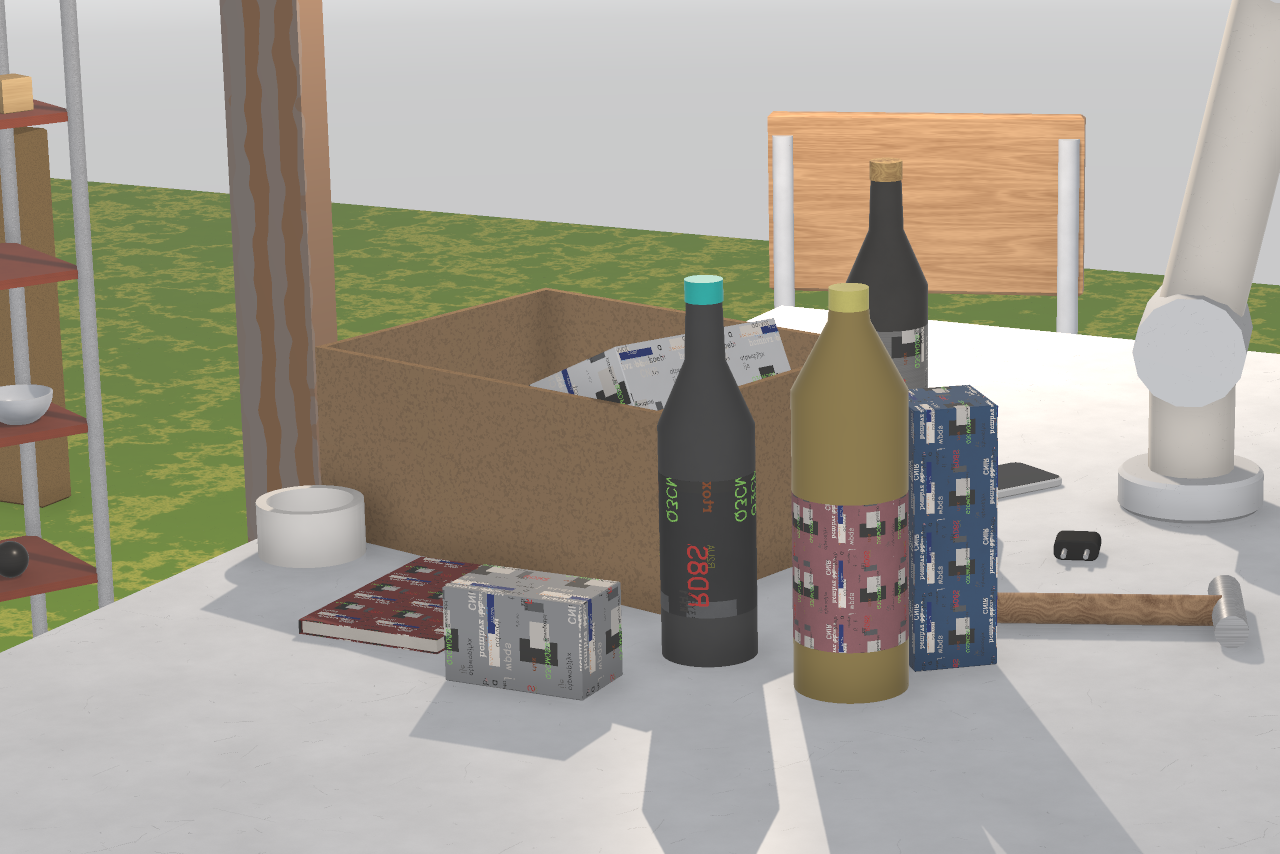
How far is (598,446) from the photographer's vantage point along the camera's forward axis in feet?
9.125

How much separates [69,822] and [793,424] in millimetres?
607

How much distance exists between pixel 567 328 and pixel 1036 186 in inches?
56.46

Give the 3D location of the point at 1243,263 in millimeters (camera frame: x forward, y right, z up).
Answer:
(2961, 527, 143)

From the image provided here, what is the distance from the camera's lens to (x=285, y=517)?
291.4 cm

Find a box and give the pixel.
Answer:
[533, 631]

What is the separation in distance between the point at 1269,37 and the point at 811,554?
695mm

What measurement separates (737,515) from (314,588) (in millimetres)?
434

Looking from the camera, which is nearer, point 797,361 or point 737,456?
point 737,456

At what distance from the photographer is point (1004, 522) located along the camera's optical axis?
3011mm

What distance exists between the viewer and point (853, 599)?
8.301 ft

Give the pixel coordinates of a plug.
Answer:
(1077, 545)

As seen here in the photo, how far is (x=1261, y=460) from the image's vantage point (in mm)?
3194

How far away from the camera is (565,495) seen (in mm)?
2818

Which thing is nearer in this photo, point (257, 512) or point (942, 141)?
point (257, 512)

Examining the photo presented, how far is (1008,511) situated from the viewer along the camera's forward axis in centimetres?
304.5

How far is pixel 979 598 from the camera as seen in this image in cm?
261.5

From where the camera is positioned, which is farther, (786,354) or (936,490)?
(786,354)

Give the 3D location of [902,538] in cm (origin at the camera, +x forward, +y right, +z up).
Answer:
(254.1, 19.7, -8.4)
